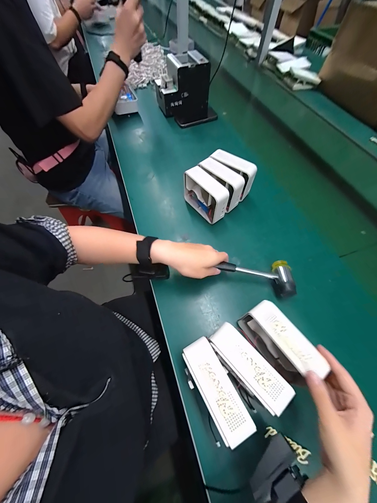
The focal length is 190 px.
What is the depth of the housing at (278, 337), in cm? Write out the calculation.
Opposite edges: (254, 307), (323, 379)
True size: about 16.6 cm
Apparent size = sqrt((323 - 254)^2 + (379 - 307)^2) = 100 px
Depth = focal length * true size / apparent size = 190 * 16.6 / 100 = 31.5 cm
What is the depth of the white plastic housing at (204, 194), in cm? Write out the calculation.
Opposite edges: (184, 173), (225, 212)
True size: about 14.6 cm
Apparent size = sqrt((225 - 184)^2 + (212 - 173)^2) = 57 px
Depth = focal length * true size / apparent size = 190 * 14.6 / 57 = 48.7 cm
